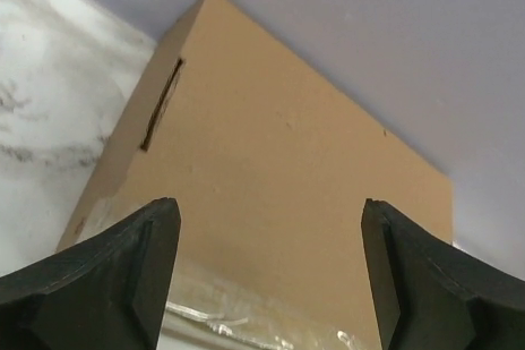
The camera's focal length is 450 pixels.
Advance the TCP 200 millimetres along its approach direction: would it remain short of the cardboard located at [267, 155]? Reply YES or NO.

NO

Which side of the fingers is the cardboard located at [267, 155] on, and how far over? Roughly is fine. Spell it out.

Left: six millimetres

